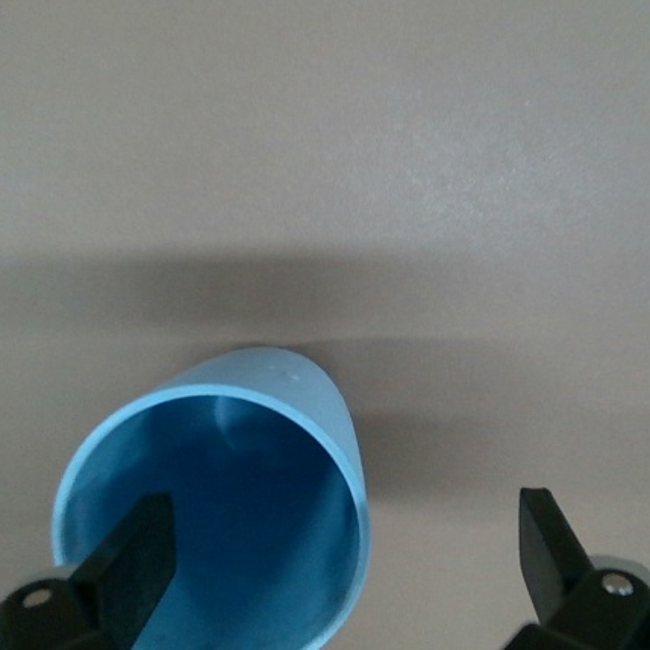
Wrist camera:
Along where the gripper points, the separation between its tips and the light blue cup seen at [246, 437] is 7.2 cm.
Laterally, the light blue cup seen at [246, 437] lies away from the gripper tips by 4.5 cm to the left.
